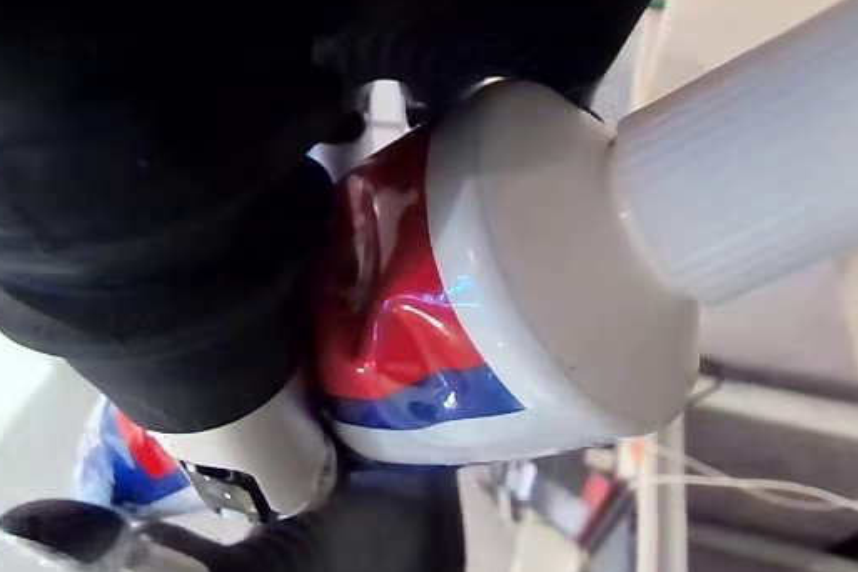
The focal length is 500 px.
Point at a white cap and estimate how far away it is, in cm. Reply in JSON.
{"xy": [818, 140], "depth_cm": 5.6}
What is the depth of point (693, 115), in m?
0.064
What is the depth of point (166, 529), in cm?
14.8
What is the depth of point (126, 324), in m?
0.062
